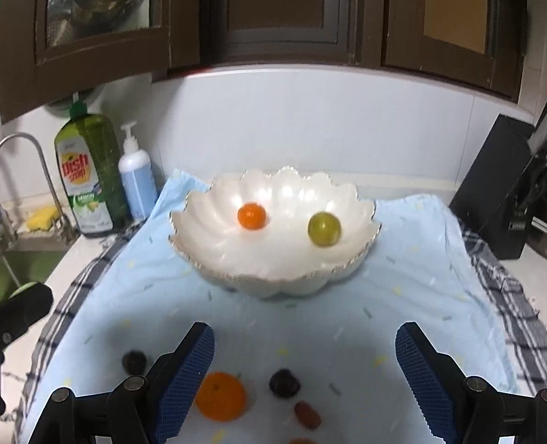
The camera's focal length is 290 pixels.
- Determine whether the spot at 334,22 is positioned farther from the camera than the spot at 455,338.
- Yes
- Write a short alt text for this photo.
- Black gripper fingers reach over a kitchen counter with a light blue cloth, scattered fruit and a scalloped white bowl.
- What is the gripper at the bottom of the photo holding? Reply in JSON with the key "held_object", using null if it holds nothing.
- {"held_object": null}
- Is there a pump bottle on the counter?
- Yes, there is a pump bottle at the left side of the counter.
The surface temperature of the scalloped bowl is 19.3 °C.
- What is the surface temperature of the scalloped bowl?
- The surface temperature of the scalloped bowl is 19.3 °C.
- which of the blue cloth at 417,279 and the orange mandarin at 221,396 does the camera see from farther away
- The blue cloth
